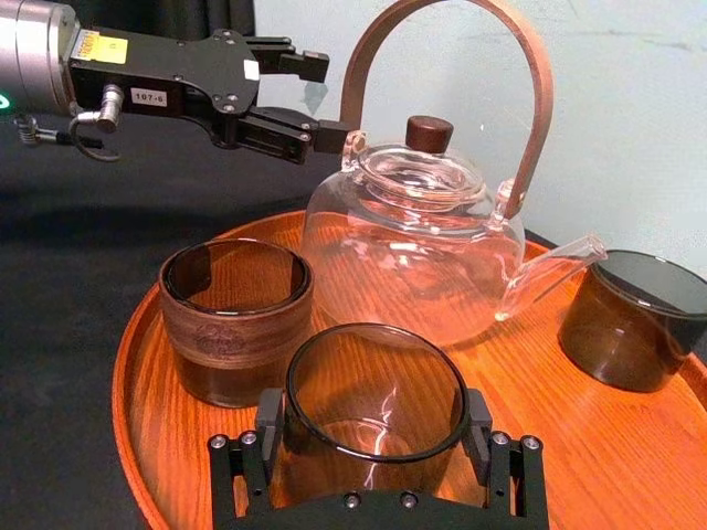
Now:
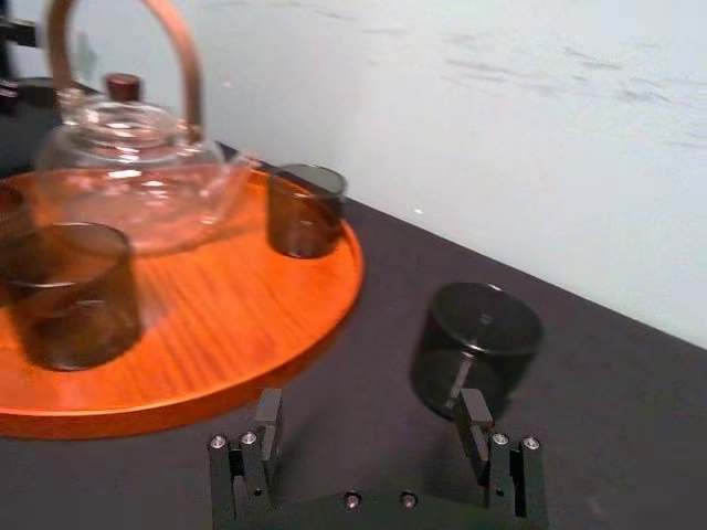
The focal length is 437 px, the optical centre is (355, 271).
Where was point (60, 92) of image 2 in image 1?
[348, 134]
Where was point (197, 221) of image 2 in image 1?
[487, 316]
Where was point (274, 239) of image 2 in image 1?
[573, 348]
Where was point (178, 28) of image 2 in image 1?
[543, 59]
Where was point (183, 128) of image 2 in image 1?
[506, 195]
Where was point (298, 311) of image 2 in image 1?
[654, 494]
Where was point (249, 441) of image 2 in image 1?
on the gripper
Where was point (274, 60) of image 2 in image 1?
[555, 100]
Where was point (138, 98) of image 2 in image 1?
[442, 150]
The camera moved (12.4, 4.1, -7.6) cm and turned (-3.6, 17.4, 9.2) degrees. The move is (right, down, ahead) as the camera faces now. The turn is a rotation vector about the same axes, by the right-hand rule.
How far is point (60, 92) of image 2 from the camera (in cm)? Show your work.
Same point in image 1: (348, 134)
Lens distortion: small
Without the rotation = (348, 134) rotated by (3.6, -17.4, -9.2) degrees = (182, 108)
Disparity in x = 182 - 60 = 122 px
Pixels from centre = 182 - 355 = -173 px
Depth = (focal length * move right - pixels from centre * move ahead) / disparity = (437 * 12.4 - (-173) * (-7.6)) / 122 = (5418.8 - 1314.8) / 122 = 4104 / 122 = 33.6 cm
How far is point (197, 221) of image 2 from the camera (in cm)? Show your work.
Same point in image 1: (487, 316)
Lens distortion: small
Without the rotation = (487, 316) rotated by (3.6, -17.4, -9.2) degrees = (354, 277)
Disparity in x = 354 - 197 = 157 px
Pixels from centre = 354 - 355 = -1 px
Depth = (focal length * move right - pixels from centre * move ahead) / disparity = (437 * 12.4 - (-1) * (-7.6)) / 157 = (5418.8 - 7.6) / 157 = 5411.2 / 157 = 34.5 cm
